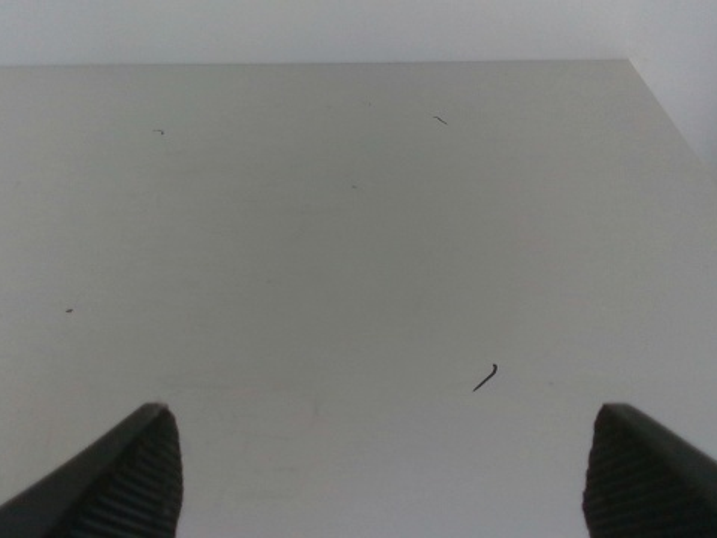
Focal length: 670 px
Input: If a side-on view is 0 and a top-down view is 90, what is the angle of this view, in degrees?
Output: Around 38 degrees
